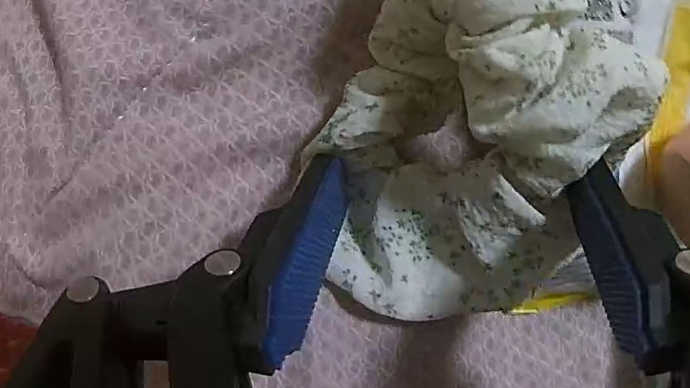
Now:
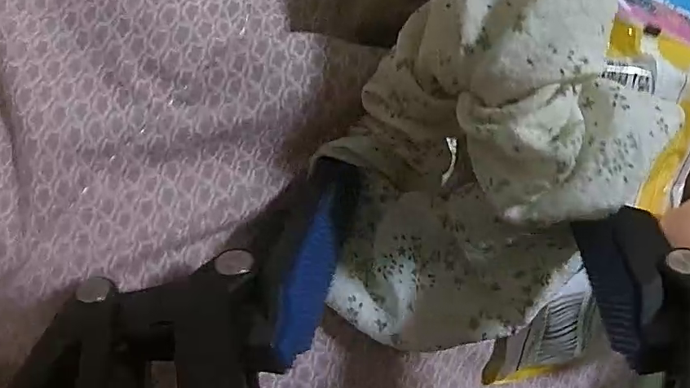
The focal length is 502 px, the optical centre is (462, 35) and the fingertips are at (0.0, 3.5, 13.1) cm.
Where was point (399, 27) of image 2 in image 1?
out of view
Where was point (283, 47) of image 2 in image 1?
out of view
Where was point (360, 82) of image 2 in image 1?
[362, 15]
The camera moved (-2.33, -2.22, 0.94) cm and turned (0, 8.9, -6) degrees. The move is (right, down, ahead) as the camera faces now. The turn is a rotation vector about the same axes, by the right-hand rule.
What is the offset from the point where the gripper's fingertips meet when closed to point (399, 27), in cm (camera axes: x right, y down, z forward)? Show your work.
Match in image 1: out of view, so can't triangulate
Depth ≈ 12.4 cm
Right of the camera = (x − centre x) × depth / focal length = (399 − 462) × 12.4 / 502 = -1.6 cm
Down from the camera = (y − centre y) × depth / focal length = (27 − 35) × 12.4 / 502 = -0.2 cm
Offset = (right, down, depth) − fingertips = (-1.6, -0.2, 12.4) − (0.0, 3.5, 13.1) = (-1.6, -3.7, -0.7) cm
Between the fingers? no
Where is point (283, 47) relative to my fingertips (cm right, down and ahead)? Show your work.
Match in image 1: out of view, so can't triangulate
Depth ≈ 11.3 cm
Right of the camera ≈ -4.2 cm
Down from the camera ≈ 0.3 cm
Offset = (right, down, depth) − fingertips = (-4.2, 0.3, 11.3) − (0.0, 3.5, 13.1) = (-4.2, -3.2, -1.8) cm
Between the fingers? no
